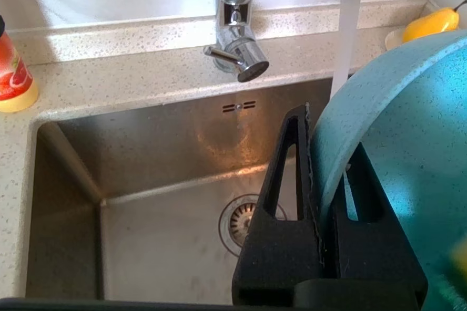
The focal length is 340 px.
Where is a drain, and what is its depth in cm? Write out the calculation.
Position in the image: (237, 211)
Edge pixels: (226, 248), (242, 195)
Span in the image = sqrt((242 - 226)^2 + (248 - 195)^2) = 55 px
Actual span: about 9.3 cm
Distance from the camera = focal length * actual span / span in the image = 340 * 9.3 / 55 = 57.5 cm
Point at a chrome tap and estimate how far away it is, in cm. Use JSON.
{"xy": [240, 59], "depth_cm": 40.6}
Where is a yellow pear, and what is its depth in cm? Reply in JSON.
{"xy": [440, 21], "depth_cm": 50.9}
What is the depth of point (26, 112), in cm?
39.7
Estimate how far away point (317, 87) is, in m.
0.528
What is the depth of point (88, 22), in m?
0.446
